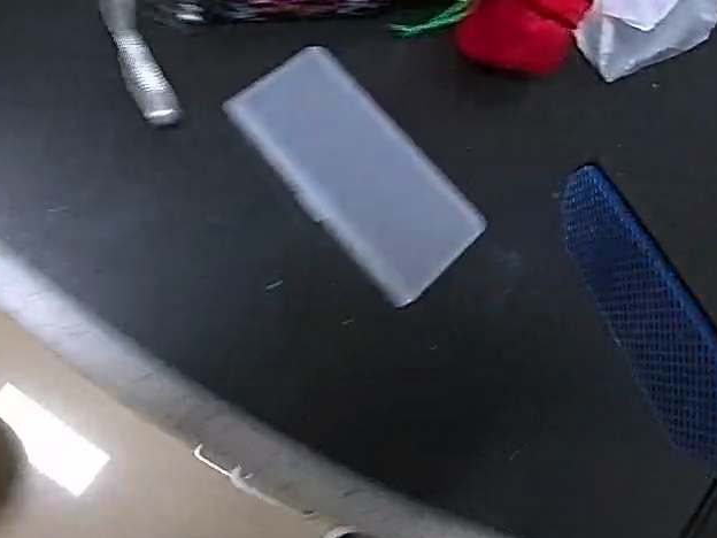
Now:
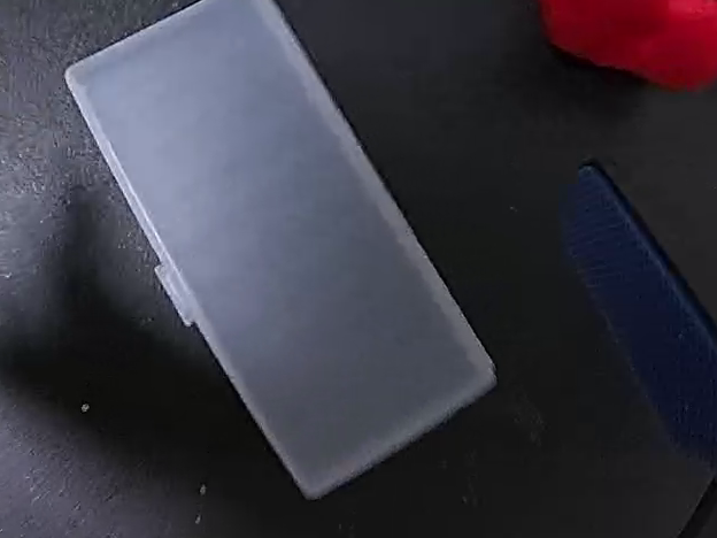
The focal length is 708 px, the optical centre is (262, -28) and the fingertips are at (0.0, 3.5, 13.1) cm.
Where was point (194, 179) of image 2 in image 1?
[310, 147]
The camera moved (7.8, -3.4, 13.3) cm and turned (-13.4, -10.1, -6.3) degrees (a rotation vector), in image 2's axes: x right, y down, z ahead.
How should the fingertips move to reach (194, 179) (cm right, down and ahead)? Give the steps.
Match in image 1: (310, 147)
Lens distortion: small
Without the rotation = (310, 147) rotated by (13.4, 10.1, 6.3) degrees = (424, -9)
Shift in x = 424 - 194 = 230 px
Pixels from centre = 424 - 262 = 162 px
Depth = (focal length × move right - pixels from centre × move ahead) / shift = (708 × 7.8 - 162 × 13.3) / 230 = (5522.4 - 2154.6) / 230 = 3367.8 / 230 = 14.6 cm
Right of the camera ≈ -1.5 cm
Down from the camera ≈ 4.5 cm
From the fingertips = (right, down, depth) - fingertips = (-1.5, 4.5, 14.6) - (0.0, 3.5, 13.1) = (-1.5, 1.0, 1.5) cm
Would closing now pinch that exact spot? maybe
